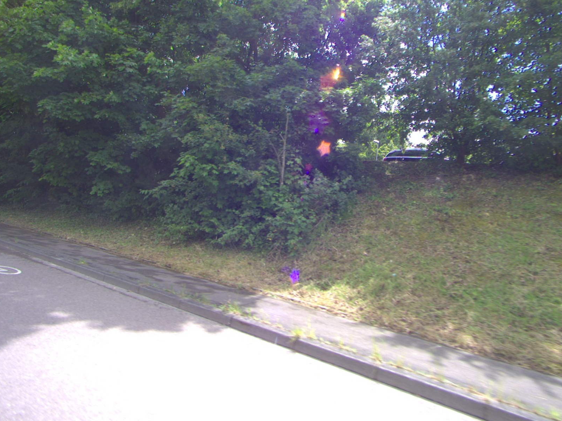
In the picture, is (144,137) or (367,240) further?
(144,137)

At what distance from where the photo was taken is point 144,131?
11084 mm

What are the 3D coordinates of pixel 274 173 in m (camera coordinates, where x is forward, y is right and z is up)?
(8.89, -0.16, 0.92)

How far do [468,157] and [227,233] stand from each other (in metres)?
9.15

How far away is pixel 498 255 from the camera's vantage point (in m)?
6.72

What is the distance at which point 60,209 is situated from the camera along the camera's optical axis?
1426 cm

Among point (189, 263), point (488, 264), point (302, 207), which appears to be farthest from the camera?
point (302, 207)

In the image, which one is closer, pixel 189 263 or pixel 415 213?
pixel 189 263

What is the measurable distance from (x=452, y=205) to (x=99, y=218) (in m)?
11.7

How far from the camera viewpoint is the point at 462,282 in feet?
20.4

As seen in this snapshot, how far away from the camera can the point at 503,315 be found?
506cm

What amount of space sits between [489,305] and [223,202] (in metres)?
6.48

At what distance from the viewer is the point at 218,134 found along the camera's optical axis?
27.6 ft

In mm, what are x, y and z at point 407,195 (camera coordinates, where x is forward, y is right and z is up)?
(10318, 3827, 443)

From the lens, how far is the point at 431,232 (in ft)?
26.4

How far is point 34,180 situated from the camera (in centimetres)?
1423

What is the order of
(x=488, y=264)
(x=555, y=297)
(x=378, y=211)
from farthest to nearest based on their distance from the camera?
(x=378, y=211)
(x=488, y=264)
(x=555, y=297)

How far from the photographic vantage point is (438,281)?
6.24 metres

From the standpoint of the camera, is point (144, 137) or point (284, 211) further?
point (144, 137)

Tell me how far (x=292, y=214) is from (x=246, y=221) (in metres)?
1.41

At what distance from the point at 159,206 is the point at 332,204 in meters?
6.17

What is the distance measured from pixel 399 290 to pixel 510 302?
1744 mm

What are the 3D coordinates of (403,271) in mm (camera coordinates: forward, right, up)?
(6717, 2423, -1168)
